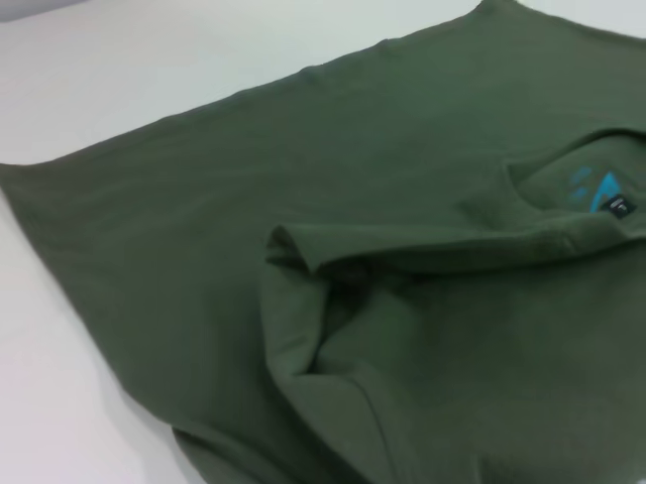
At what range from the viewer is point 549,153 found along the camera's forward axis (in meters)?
0.402

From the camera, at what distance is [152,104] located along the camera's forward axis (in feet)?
1.688

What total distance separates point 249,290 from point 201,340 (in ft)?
0.125

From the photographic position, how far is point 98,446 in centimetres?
25.7

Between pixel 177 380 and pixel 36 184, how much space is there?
225 mm

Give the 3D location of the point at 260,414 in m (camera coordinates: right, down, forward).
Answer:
(-0.024, 0.072, 0.262)

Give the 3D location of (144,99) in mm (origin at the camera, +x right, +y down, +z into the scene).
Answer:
(-146, -125, 525)

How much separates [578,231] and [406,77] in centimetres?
23.9

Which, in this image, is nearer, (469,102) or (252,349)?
(252,349)

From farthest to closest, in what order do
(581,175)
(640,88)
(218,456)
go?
(640,88) > (581,175) > (218,456)

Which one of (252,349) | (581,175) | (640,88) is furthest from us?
(640,88)

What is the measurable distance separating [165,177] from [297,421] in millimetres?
218

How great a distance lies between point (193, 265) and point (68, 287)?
0.068 metres

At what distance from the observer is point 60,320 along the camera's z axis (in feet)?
1.050

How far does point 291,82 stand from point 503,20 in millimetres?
229

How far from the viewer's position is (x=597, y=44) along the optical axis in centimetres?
53.3

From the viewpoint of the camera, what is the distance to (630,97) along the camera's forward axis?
451mm

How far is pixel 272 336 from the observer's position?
286mm

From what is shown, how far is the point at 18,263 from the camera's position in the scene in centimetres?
36.3

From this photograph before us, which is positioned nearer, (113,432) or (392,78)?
(113,432)

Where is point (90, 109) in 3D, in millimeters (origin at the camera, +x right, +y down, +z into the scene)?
(-189, -115, 519)

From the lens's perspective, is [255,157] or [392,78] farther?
[392,78]

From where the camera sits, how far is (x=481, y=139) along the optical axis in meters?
0.421
